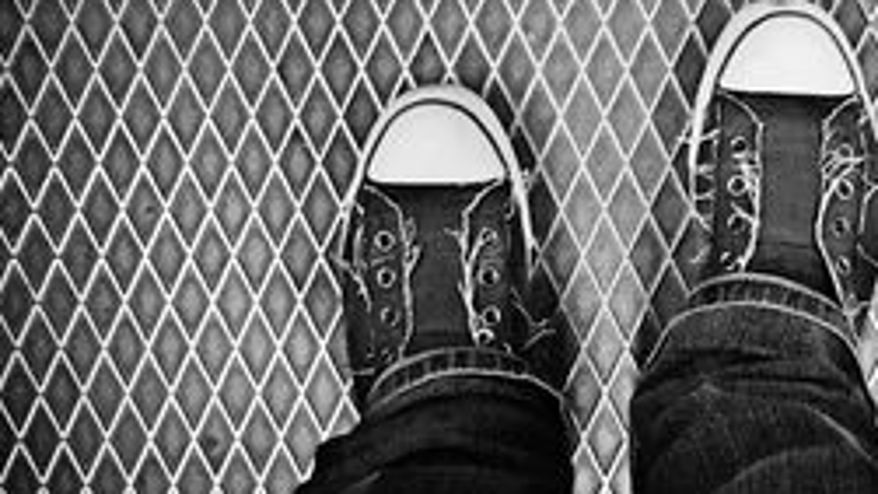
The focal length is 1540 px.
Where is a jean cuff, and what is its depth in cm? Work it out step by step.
Position in the image: (449, 373)
Edges: (369, 390), (547, 383)
Size in the image = sqrt((547 - 369)^2 + (390 - 383)^2) = 178 px
Actual size ≈ 8.8 cm
Distance from the camera = focal length * actual size / size in the image = 1540 * 8.8 / 178 = 76.1 cm
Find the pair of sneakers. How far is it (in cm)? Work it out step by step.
Position in the image: (739, 190)
Edges: (348, 275), (872, 134)
Size in the image = sqrt((872 - 348)^2 + (275 - 134)^2) = 543 px
Actual size ≈ 27.3 cm
Distance from the camera = focal length * actual size / size in the image = 1540 * 27.3 / 543 = 77.4 cm
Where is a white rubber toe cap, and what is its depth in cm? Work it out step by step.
Position in the image: (435, 141)
Edges: (369, 148), (494, 141)
Size in the image = sqrt((494 - 369)^2 + (148 - 141)^2) = 125 px
Actual size ≈ 6.3 cm
Distance from the camera = focal length * actual size / size in the image = 1540 * 6.3 / 125 = 77.6 cm
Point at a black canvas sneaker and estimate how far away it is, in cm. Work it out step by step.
Position in the image: (788, 159)
Edges: (767, 1), (802, 289)
Size in the image = sqrt((802 - 767)^2 + (289 - 1)^2) = 290 px
Actual size ≈ 14.5 cm
Distance from the camera = focal length * actual size / size in the image = 1540 * 14.5 / 290 = 77.0 cm
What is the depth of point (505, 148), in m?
0.772
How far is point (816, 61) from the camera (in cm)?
76.8
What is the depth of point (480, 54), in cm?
77.6
